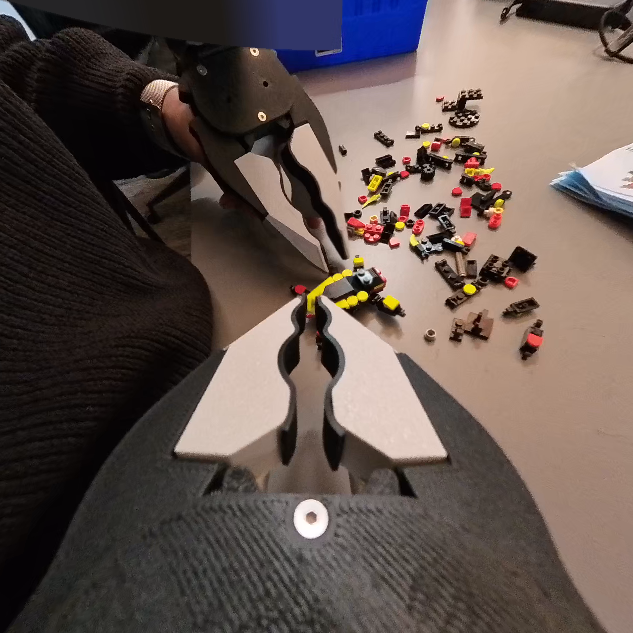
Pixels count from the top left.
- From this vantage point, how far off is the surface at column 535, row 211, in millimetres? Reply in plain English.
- The surface at column 535, row 211 sits 249 mm from the camera.
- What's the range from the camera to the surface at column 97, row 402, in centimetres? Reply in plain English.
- In this image, the depth of the surface at column 97, row 402 is roughly 13.9 cm.
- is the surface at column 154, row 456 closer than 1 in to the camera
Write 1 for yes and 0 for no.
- 0
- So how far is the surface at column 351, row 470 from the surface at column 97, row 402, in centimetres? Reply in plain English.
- The 3D distance between the surface at column 351, row 470 and the surface at column 97, row 402 comes to 13.5 cm.
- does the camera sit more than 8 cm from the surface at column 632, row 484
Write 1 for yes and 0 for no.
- 1
